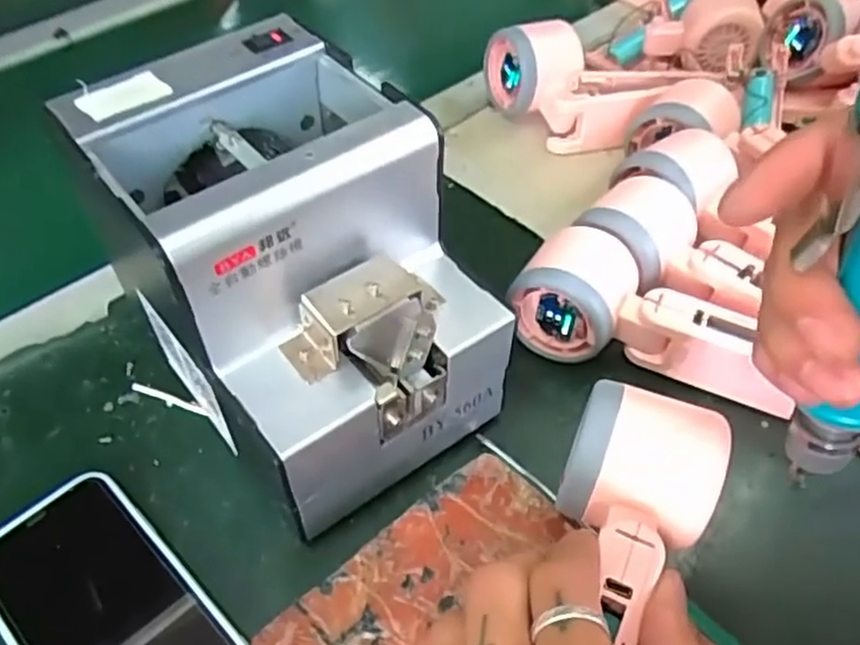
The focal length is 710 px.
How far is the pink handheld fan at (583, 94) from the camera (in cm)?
50.3
